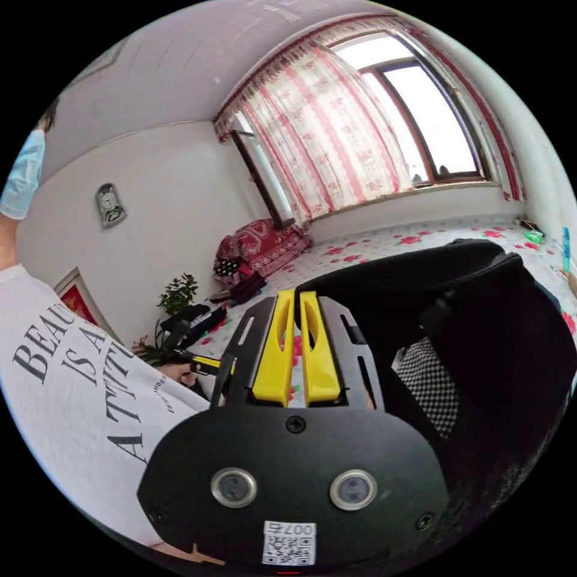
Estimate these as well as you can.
> Depth check: which is nearer the camera, the spot at pixel [393, 208] or the spot at pixel [317, 246]?
the spot at pixel [393, 208]
> Depth check: which is nearer the camera, the spot at pixel [350, 199] or the spot at pixel [193, 347]?
the spot at pixel [193, 347]
> Depth check: which is nearer the camera, the spot at pixel [293, 207] or the spot at pixel [373, 194]?
the spot at pixel [373, 194]
> need distance the spot at pixel [393, 208] to the spot at pixel [193, 347]
Answer in meters.
roughly 2.56 metres
